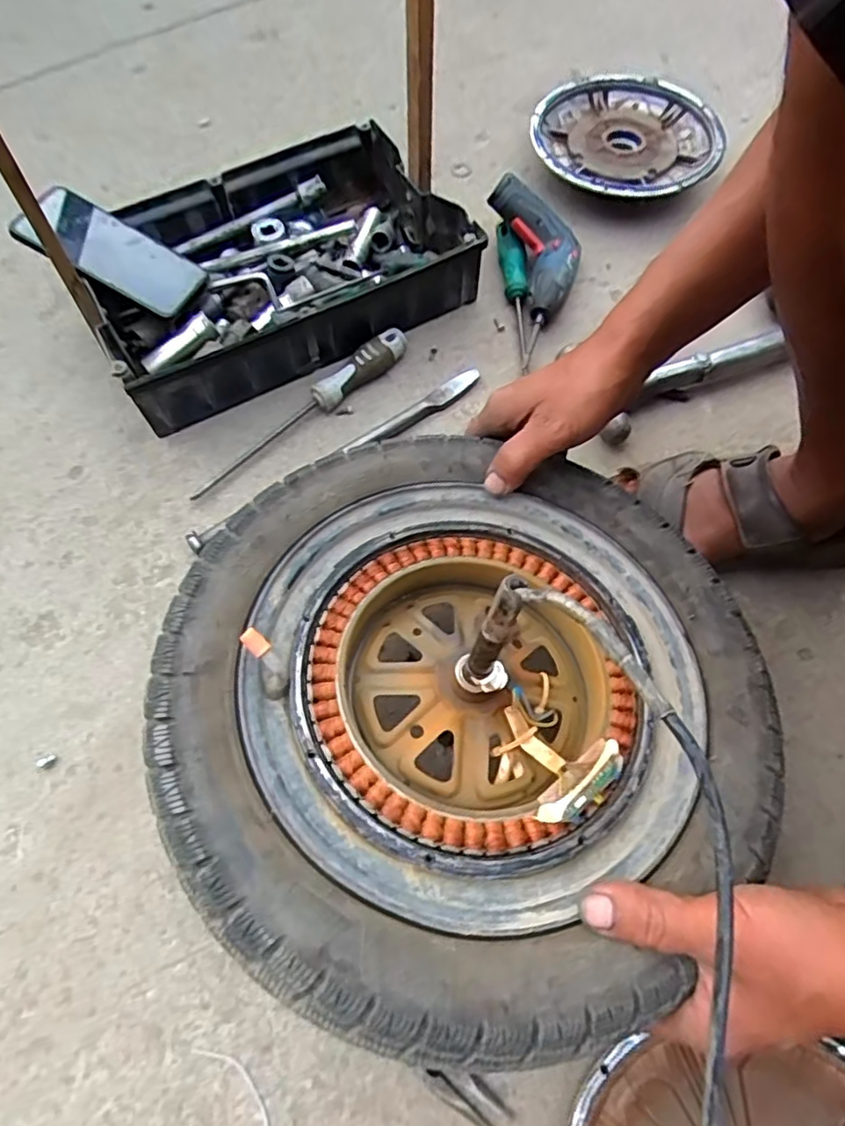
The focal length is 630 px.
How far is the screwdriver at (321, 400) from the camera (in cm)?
59.5
